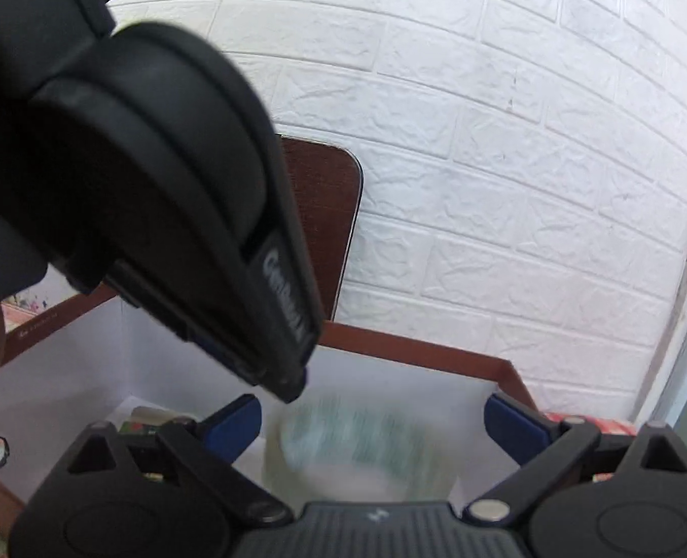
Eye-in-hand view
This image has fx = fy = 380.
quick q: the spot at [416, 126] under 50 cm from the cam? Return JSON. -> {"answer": true}
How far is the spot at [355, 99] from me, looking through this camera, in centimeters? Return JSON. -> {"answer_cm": 35.0}
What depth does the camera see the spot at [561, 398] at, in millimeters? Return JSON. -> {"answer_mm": 414}
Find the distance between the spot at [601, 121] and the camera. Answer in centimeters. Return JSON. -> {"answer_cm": 34.2}
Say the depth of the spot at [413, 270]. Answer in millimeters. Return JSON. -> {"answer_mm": 384}
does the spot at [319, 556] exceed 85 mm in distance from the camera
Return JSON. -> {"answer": false}
